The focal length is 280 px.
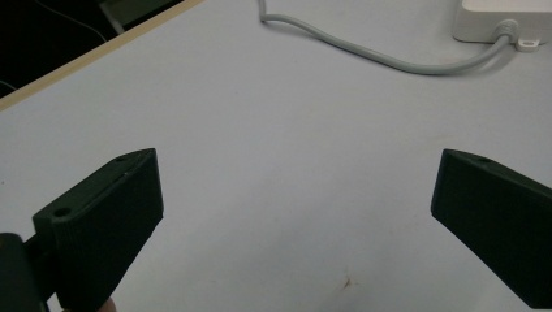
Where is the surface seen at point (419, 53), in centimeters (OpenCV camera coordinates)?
(13.8, -9.6, 26.5)

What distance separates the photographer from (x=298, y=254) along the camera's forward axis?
0.569ft

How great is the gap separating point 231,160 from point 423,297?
156mm

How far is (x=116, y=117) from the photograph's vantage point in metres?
0.286

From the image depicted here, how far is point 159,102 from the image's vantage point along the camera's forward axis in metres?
0.289

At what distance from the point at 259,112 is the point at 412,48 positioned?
162 millimetres

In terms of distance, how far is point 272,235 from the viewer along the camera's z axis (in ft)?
0.602

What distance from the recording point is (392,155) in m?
0.206

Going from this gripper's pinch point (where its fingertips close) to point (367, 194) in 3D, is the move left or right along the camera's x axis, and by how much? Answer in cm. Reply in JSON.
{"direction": "right", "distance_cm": 5.2}

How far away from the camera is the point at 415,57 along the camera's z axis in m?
0.263

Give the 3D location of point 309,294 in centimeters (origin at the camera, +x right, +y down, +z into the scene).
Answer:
(2.0, 7.9, 15.9)

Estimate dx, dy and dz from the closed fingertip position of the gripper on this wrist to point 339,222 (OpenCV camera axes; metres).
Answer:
(0.031, 0.037, 0.069)

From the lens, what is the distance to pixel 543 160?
0.603ft

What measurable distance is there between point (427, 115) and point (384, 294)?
143 mm

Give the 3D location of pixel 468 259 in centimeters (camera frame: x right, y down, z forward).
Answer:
(10.8, 5.8, 15.6)

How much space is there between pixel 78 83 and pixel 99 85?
33 mm

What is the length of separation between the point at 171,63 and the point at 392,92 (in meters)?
0.248

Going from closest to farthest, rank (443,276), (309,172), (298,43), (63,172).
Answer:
(443,276) → (309,172) → (63,172) → (298,43)

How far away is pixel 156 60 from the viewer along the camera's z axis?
1.124 feet

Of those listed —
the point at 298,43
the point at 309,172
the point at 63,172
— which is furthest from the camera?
the point at 298,43

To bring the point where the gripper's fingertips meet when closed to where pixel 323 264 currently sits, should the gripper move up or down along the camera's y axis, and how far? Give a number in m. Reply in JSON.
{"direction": "down", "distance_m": 0.058}

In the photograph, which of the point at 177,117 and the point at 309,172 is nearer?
the point at 309,172

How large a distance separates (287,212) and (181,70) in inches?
8.53

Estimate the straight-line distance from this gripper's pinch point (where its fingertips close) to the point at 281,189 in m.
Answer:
0.094

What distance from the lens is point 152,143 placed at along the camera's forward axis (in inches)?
10.10

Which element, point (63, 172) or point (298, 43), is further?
point (298, 43)

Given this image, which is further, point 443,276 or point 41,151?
point 41,151
